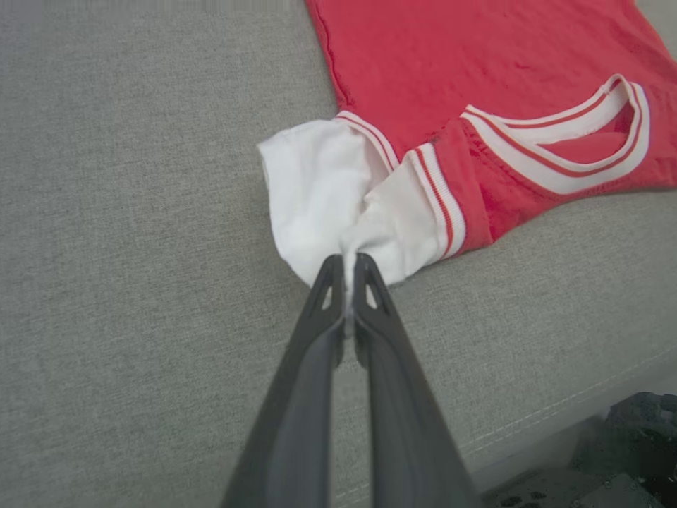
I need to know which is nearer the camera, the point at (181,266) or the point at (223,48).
the point at (181,266)
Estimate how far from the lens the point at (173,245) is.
0.171 m
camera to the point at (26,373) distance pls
0.145 m
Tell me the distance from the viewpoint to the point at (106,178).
0.175 m
